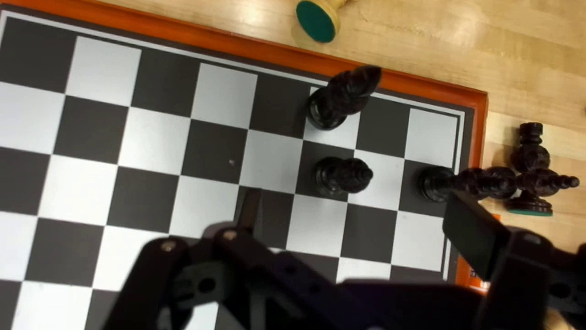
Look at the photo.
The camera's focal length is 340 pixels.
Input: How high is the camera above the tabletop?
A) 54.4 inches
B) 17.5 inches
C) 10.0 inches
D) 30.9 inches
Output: C)
